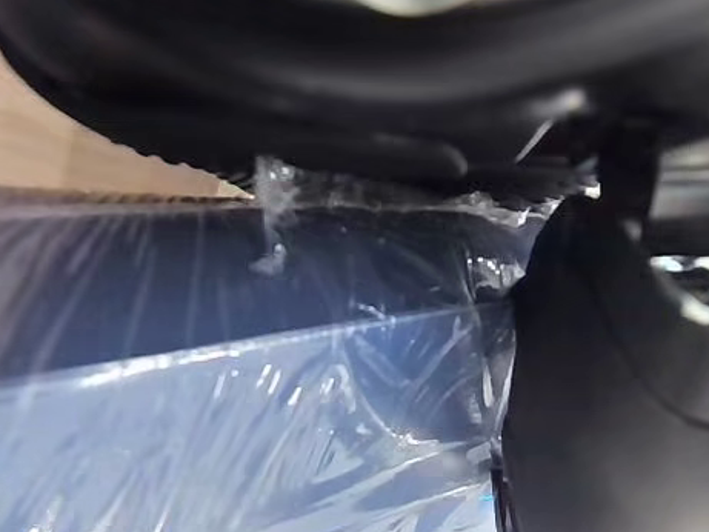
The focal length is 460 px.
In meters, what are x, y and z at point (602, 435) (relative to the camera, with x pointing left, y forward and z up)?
(-0.030, 0.053, -0.021)

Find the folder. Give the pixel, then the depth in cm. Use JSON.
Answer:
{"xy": [133, 425], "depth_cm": 5.9}

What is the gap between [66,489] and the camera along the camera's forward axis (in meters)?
0.059

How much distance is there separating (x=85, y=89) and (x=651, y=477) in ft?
0.272

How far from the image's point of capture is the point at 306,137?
0.062m

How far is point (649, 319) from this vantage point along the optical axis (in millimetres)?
47

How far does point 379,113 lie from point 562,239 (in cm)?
3.0

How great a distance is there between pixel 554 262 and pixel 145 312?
0.055 m

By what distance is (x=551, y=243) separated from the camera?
65 mm

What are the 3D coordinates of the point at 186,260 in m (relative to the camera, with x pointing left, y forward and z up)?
(0.024, 0.071, 0.001)

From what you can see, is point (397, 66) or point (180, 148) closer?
point (397, 66)

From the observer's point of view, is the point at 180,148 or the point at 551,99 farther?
the point at 180,148

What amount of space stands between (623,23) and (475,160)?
0.96 inches

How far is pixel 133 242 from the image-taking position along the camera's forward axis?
0.238 ft

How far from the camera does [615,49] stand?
0.042 metres

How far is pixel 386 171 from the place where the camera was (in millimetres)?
73

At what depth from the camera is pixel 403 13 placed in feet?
0.148
